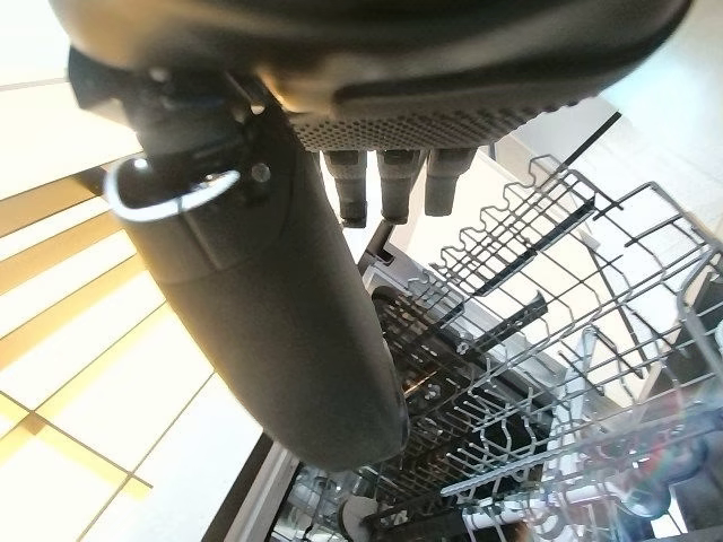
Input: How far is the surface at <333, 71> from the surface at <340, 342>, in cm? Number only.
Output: 4.7
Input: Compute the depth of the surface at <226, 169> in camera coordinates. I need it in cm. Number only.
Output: 5.2
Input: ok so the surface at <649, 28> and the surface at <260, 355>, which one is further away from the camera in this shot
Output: surface at <260, 355>
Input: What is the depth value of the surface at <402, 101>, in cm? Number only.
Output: 5.2
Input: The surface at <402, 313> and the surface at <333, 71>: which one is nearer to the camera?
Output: surface at <333, 71>
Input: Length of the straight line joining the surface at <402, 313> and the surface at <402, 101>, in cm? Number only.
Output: 57.6
